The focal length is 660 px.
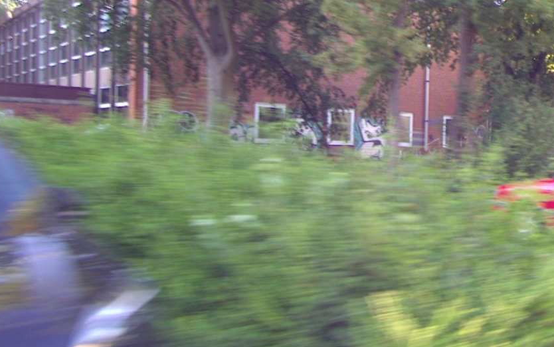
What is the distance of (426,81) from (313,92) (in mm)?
10931

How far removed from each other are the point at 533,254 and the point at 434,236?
432cm

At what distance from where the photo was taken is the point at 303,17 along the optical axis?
1748 centimetres

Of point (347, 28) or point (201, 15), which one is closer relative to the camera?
point (347, 28)

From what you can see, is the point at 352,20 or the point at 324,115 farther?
the point at 324,115

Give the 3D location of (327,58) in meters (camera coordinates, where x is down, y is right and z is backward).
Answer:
(-1.89, 0.88, -11.22)

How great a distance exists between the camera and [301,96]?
78.3 feet

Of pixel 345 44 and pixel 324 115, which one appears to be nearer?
pixel 345 44

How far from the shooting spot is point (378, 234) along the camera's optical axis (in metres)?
4.37

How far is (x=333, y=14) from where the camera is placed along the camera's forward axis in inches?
398

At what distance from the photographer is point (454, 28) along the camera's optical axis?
1207 centimetres

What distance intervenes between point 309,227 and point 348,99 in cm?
2164

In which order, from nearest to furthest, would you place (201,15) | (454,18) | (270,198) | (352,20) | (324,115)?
1. (270,198)
2. (352,20)
3. (454,18)
4. (201,15)
5. (324,115)

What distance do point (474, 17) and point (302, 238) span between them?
8611 mm

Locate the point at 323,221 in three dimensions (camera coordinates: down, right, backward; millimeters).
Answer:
(269, 281, -3828)

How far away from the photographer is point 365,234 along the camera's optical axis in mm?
4230

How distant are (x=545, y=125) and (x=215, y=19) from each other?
10.2m

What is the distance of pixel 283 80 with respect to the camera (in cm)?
2289

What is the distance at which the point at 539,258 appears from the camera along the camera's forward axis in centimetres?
773

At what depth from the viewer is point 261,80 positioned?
23825 mm

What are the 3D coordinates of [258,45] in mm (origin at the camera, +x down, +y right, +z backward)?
(-3727, -488, -20085)

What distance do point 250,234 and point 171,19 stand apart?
18.8 meters

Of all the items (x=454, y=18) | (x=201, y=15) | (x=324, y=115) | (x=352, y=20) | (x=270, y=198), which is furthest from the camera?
(x=324, y=115)
